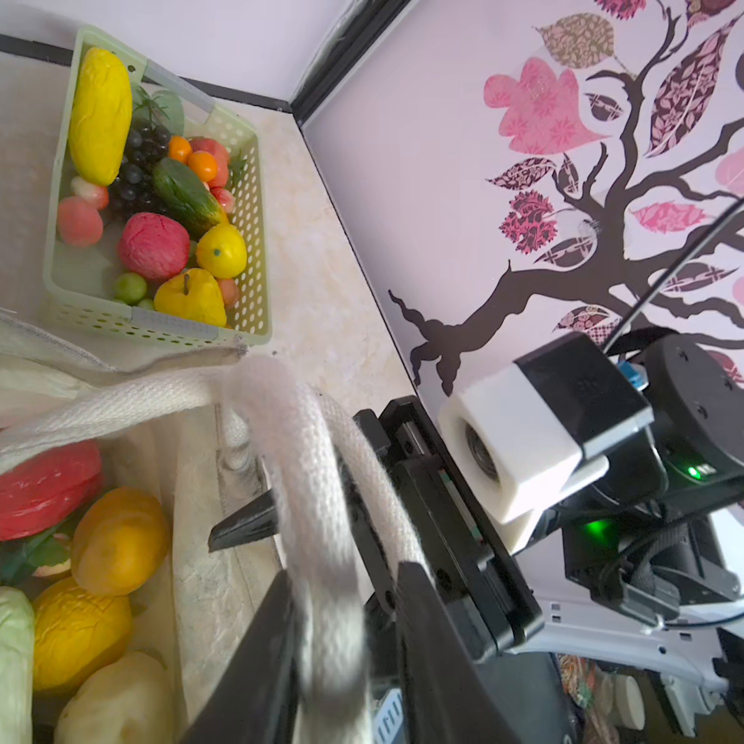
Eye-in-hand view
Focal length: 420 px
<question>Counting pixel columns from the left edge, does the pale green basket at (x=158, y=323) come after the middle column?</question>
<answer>No.</answer>
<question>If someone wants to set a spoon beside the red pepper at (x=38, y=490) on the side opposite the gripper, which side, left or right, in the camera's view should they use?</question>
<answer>Left.</answer>
